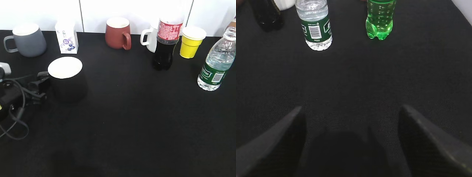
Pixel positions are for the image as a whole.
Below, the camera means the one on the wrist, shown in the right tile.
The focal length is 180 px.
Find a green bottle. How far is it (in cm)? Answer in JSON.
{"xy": [380, 18], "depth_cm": 36.7}
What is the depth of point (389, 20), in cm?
37.4
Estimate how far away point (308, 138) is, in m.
0.270
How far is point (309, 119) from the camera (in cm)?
28.8
